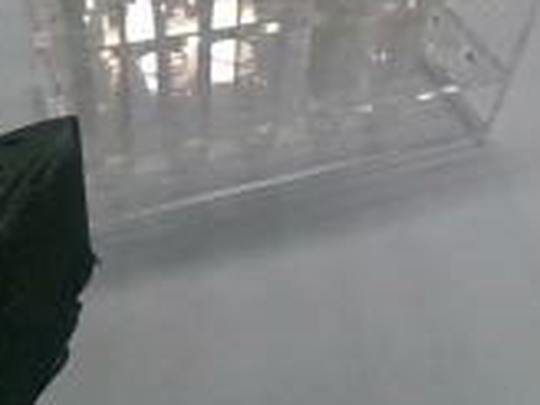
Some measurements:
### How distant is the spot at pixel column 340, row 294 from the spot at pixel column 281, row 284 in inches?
0.7 inches.

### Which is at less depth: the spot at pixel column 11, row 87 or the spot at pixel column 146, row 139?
The spot at pixel column 146, row 139.

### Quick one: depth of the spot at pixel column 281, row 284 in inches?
8.6 inches.

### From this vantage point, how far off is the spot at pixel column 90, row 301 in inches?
8.3 inches.

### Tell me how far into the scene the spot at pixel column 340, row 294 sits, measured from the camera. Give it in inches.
8.6 inches.

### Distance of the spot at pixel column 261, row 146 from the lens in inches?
9.1 inches.

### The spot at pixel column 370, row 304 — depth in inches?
8.5 inches.

